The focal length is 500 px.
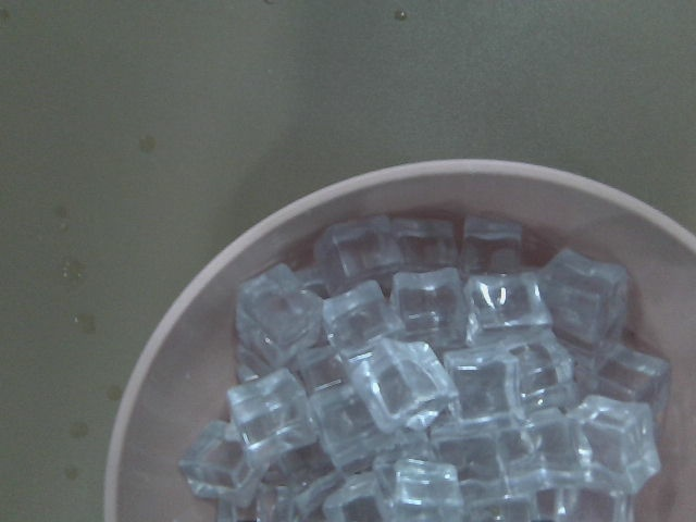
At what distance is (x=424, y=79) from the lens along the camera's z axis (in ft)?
0.747

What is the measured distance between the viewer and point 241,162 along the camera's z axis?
0.758 ft

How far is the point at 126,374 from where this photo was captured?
0.784ft

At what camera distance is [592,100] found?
228 mm

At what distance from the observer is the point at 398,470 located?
16.1 centimetres

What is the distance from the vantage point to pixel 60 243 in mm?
235

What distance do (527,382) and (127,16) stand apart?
23.0 centimetres

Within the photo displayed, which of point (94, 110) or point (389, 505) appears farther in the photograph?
point (94, 110)

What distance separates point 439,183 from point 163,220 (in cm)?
14.2

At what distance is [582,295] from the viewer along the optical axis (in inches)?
6.83

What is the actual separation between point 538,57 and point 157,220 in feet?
0.622

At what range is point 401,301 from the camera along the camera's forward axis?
173mm

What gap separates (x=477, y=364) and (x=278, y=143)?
13.1 centimetres

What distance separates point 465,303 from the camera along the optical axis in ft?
0.561

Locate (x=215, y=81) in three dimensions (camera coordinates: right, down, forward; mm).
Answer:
(-61, -81, 229)

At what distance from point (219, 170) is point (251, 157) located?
16mm

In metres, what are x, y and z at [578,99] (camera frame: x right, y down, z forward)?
(0.104, -0.073, 0.228)

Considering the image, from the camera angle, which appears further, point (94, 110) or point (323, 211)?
point (94, 110)

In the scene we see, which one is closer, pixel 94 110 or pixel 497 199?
pixel 497 199

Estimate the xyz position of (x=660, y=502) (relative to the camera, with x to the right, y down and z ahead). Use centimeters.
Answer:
(11.6, 9.1, 18.7)

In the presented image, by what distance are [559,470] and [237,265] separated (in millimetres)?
131
